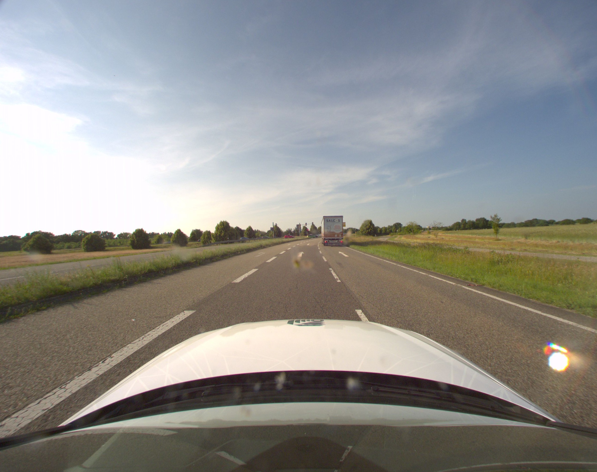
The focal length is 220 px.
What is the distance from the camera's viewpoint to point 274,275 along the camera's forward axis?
8642mm

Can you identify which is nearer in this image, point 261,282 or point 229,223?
point 261,282

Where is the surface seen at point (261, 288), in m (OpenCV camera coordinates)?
(-1.22, 1.55, 6.57)

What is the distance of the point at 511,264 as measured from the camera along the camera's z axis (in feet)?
29.3

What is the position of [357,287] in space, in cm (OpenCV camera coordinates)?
(156, 150, 638)

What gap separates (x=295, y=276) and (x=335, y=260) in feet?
19.5

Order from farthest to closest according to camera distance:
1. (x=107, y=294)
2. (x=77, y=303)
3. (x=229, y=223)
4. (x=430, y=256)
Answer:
(x=229, y=223) → (x=430, y=256) → (x=107, y=294) → (x=77, y=303)

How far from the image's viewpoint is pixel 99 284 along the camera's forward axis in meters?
6.72

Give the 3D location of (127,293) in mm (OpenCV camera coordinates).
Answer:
(-4913, 1625, 6244)

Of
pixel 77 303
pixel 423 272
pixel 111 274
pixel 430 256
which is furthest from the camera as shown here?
pixel 430 256

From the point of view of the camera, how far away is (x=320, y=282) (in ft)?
23.7

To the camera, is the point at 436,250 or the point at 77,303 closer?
the point at 77,303

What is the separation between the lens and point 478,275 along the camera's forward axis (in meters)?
7.15

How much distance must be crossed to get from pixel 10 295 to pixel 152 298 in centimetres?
282

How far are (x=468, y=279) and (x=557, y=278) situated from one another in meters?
2.82

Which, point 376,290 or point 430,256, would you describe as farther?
point 430,256

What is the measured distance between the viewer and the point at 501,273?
28.1ft

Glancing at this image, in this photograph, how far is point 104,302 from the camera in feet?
17.7

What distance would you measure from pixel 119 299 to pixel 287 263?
789cm

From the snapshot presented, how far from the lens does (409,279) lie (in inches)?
303

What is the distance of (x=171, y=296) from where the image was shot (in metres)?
5.86

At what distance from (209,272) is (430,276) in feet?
28.8

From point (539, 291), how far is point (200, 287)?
8891mm
